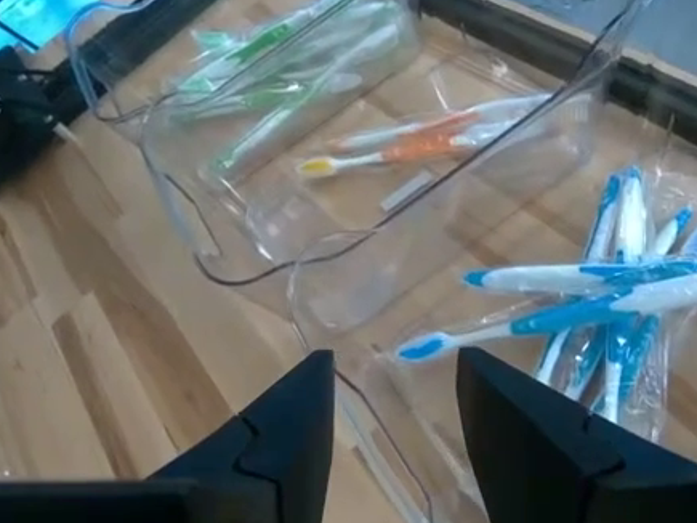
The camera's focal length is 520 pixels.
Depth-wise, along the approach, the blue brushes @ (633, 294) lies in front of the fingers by 12.6 cm.
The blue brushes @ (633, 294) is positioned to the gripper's right.
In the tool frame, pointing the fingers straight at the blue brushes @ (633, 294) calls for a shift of 11.8 cm right and 3.6 cm down.
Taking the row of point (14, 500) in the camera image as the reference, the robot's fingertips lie above it.
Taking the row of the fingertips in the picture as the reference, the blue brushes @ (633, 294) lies above it.
